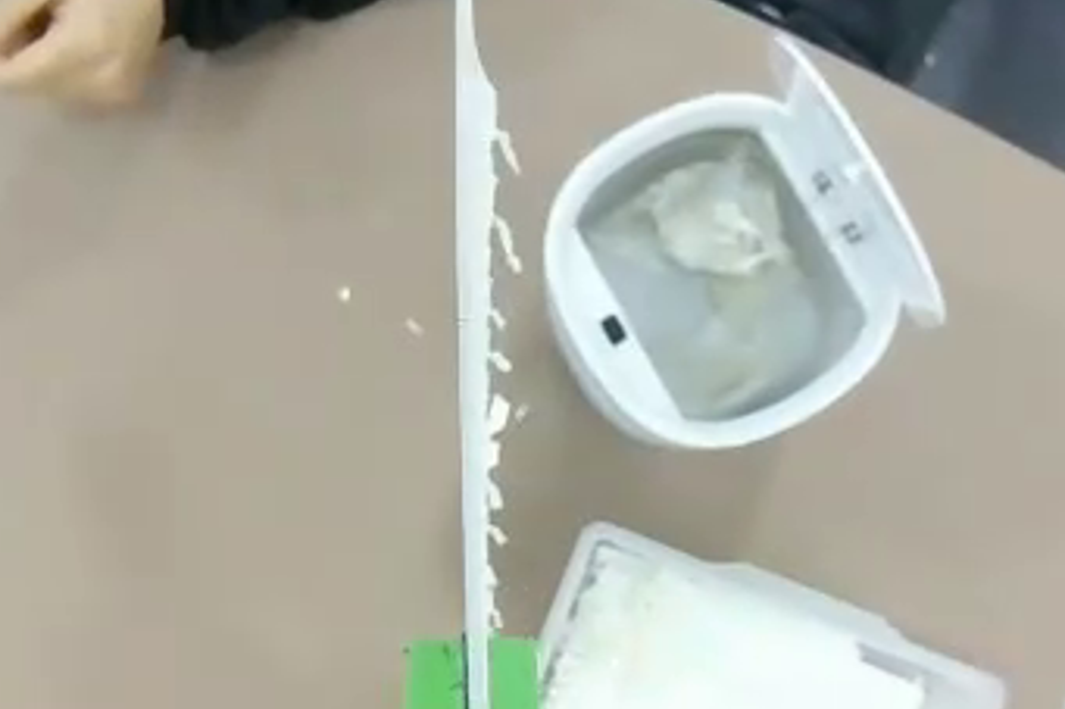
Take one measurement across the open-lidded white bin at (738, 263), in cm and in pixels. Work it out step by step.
True size ≈ 13.3 cm
Edges: (639, 124), (813, 413)
Apparent size = √((813 - 639)² + (413 - 124)²) = 337 px
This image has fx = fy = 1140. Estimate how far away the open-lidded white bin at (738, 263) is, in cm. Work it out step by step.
Depth = focal length · true size / apparent size = 1140 · 13.3 / 337 = 45.0 cm
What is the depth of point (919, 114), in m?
0.57
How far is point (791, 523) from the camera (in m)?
0.57
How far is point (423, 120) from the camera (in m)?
0.57
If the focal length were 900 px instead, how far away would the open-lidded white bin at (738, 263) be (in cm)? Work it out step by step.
Depth = focal length · true size / apparent size = 900 · 13.3 / 337 = 35.5 cm
